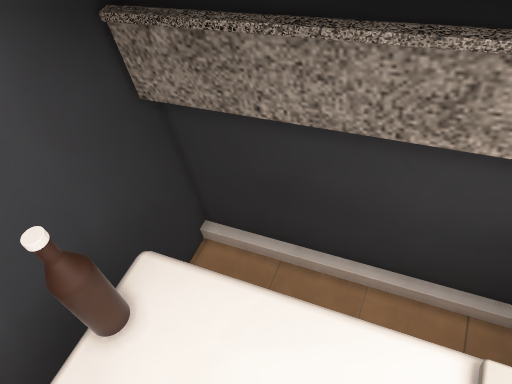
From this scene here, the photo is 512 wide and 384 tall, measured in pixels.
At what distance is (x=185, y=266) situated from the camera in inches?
36.29

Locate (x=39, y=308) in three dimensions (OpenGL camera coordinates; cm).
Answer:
(-63.9, -34.4, -122.1)

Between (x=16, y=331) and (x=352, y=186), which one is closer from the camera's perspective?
(x=16, y=331)

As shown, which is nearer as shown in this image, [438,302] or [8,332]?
[8,332]

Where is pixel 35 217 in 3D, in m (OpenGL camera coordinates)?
(-0.607, -0.070, -1.140)

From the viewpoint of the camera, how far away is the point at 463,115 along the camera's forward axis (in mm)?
953

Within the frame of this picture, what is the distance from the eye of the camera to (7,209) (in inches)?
41.61

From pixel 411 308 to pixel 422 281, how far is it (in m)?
0.121

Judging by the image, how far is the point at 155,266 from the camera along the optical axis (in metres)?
0.930

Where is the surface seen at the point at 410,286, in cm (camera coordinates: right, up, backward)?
(62.5, -38.2, -167.4)

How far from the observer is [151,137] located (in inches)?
60.18

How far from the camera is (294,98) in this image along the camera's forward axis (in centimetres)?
111.9

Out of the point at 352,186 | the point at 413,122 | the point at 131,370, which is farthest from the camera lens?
the point at 352,186

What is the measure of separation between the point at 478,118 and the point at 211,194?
1.172 metres

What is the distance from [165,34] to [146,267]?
636 millimetres

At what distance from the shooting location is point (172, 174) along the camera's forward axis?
1.707m

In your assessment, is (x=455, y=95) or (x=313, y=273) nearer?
(x=455, y=95)

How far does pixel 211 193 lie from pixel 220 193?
2.08 inches

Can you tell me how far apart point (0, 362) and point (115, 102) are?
0.817 m

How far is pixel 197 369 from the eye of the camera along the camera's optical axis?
30.16 inches

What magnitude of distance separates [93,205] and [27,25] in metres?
0.557

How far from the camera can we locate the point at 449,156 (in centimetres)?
117.8

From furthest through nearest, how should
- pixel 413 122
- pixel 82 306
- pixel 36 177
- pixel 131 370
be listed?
1. pixel 36 177
2. pixel 413 122
3. pixel 131 370
4. pixel 82 306
